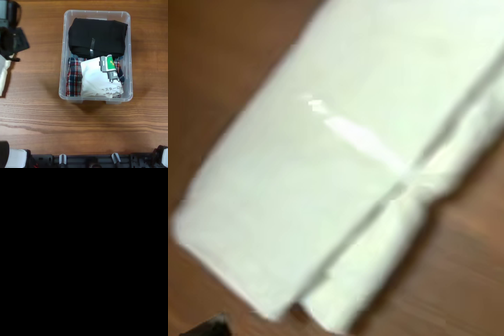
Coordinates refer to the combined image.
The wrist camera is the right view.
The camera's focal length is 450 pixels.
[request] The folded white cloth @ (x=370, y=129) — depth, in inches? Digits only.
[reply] 13.9
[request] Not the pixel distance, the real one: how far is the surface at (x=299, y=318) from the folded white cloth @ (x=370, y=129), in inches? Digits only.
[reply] 6.8
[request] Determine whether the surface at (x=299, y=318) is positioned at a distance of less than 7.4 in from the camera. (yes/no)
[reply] No.
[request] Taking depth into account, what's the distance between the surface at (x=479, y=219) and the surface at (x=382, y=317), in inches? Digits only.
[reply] 4.5
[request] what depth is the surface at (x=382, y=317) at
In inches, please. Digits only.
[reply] 14.5
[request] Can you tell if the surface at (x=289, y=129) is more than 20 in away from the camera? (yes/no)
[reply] No.
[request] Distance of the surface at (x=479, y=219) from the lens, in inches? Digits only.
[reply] 13.8
